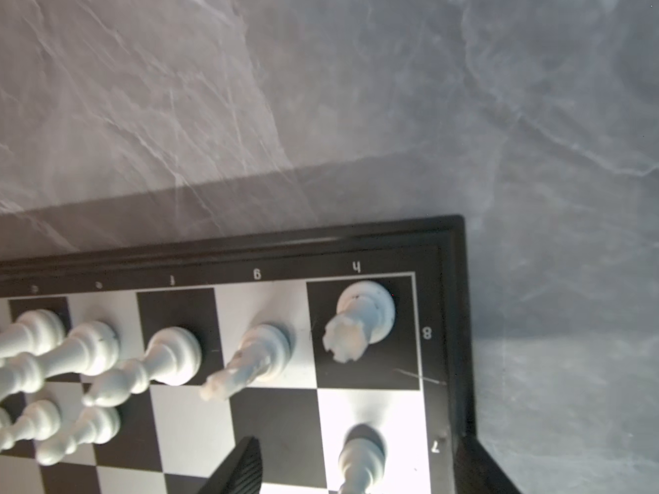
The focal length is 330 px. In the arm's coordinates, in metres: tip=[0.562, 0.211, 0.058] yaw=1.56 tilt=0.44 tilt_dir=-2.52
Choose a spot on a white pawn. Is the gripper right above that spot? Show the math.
White pawn: pixel (358, 472)
Going straight down, the gripper lands at: (367, 418)
Offset right in the image ≈ -0.001 m
Offset up in the image ≈ -0.011 m
Image right, in the arm's axes = (cos(yaw), sin(yaw)) = (cos(1.56), sin(1.56)) = (0.011, 1.000)
Image up, in the arm's axes = (-sin(yaw), cos(yaw)) = (-1.000, 0.011)
Move = offset right × image right + offset up × image up = -0.001 × (0.011, 1.000) + (-0.011) × (-1.000, 0.011) = (0.011, -0.001) m
Target = tip + move = (0.562, 0.211) + (0.011, -0.001) = (0.573, 0.210) m
Length of the move = √(0.011² + (-0.001)²) = 0.011 m
Lined up (within 0.02 m)? 0.011 < 0.02, so yes
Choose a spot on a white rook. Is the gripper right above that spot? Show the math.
White rook: pixel (361, 320)
Going straight down, the gripper lands at: (367, 418)
Offset right in the image ≈ 0.005 m
Offset up in the image ≈ 0.039 m
Image right, in the arm's axes = (cos(yaw), sin(yaw)) = (cos(1.56), sin(1.56)) = (0.011, 1.000)
Image up, in the arm's axes = (-sin(yaw), cos(yaw)) = (-1.000, 0.011)
Move = offset right × image right + offset up × image up = 0.005 × (0.011, 1.000) + 0.039 × (-1.000, 0.011) = (-0.039, 0.005) m
Target = tip + move = (0.562, 0.211) + (-0.039, 0.005) = (0.523, 0.216) m
Length of the move = √((-0.039)² + 0.005²) = 0.039 m
Lined up (within 0.02 m)? 0.039 ≥ 0.02, so no
